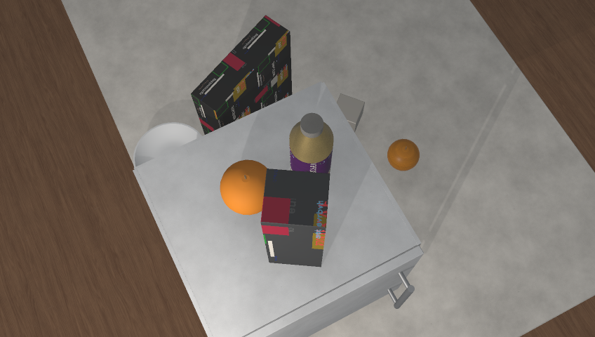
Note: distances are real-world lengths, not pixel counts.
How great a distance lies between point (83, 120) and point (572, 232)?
5.570 ft

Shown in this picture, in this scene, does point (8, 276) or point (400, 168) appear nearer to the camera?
point (400, 168)

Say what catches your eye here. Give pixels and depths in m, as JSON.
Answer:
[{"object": "box", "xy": [247, 77], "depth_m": 0.997}]

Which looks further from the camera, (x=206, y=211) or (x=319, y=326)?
(x=319, y=326)

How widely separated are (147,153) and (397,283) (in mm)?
548

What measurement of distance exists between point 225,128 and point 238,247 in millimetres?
192

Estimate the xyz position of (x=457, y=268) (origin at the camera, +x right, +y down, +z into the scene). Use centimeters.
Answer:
(29.8, 18.6, 118.1)

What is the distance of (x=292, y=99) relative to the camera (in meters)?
1.007

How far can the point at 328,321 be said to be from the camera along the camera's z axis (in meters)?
1.083

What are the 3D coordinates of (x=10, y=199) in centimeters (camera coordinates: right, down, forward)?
(-97.9, 10.6, 216.3)

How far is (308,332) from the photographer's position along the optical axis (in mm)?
1078

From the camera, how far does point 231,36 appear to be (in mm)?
1370

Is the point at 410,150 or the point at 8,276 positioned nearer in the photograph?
the point at 410,150

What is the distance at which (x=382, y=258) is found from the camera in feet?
2.992

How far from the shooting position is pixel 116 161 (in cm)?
221.3

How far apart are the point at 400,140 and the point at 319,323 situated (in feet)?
1.285

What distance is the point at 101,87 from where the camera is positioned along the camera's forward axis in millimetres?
1327

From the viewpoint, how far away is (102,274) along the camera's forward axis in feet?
6.782
